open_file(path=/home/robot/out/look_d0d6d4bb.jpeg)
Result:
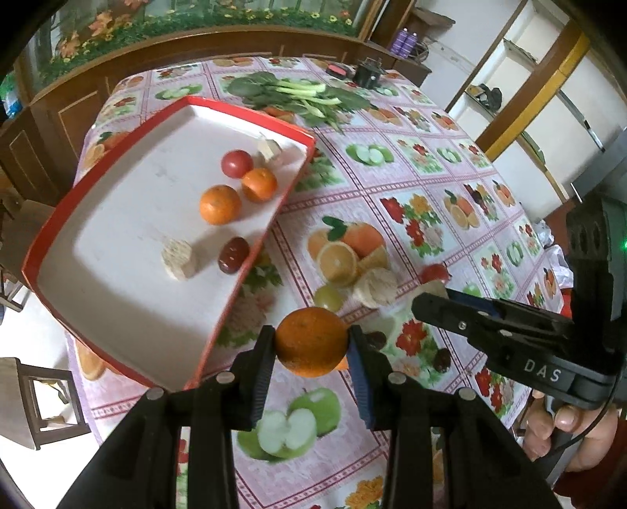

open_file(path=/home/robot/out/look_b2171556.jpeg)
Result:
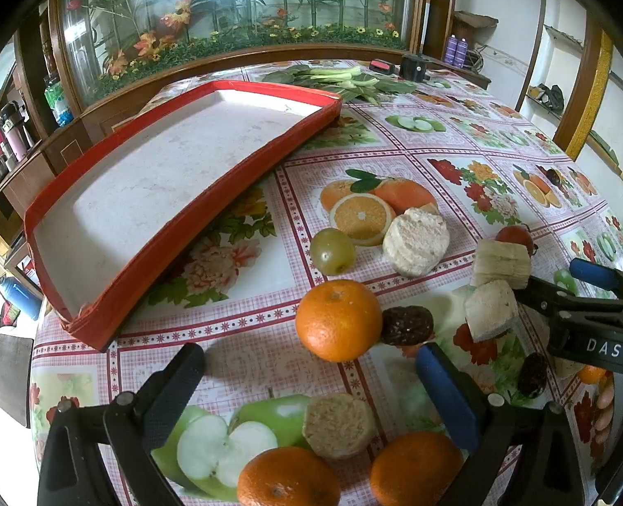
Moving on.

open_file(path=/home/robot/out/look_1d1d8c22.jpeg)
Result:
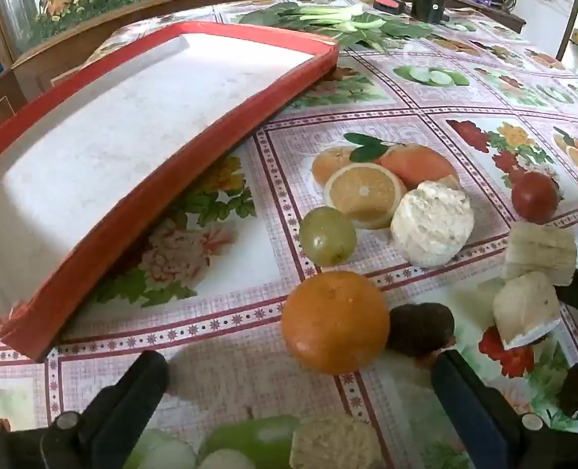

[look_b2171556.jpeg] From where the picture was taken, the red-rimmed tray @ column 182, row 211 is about 11 cm away.
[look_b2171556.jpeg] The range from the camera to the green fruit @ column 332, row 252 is 12 cm.
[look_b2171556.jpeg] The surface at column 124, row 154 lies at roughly 21 cm from the camera.
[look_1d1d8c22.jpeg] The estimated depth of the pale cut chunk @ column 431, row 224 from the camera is 11 cm.
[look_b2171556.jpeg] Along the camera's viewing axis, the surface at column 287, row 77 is 33 cm out.
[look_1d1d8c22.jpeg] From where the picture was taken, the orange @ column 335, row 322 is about 9 cm away.
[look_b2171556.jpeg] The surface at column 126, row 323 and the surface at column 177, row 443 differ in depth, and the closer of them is the surface at column 177, row 443.
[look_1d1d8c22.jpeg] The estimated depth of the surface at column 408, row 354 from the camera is 11 cm.
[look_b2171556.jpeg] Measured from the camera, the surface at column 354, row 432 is 7 cm away.
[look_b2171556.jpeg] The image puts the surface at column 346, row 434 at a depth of 7 cm.
